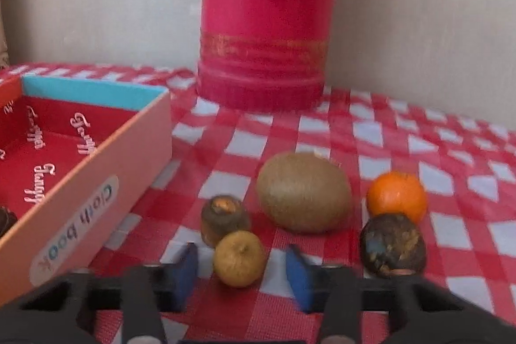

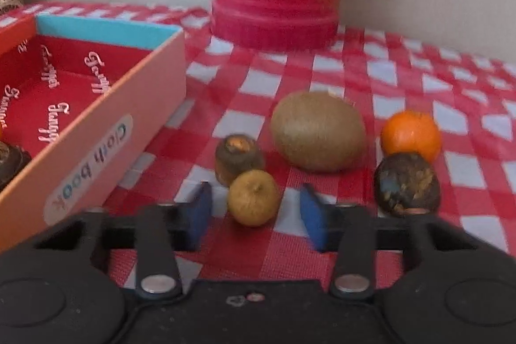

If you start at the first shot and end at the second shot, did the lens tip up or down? Down
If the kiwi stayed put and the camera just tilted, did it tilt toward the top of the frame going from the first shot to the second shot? No
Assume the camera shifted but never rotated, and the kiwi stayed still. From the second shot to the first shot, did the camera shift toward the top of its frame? Yes
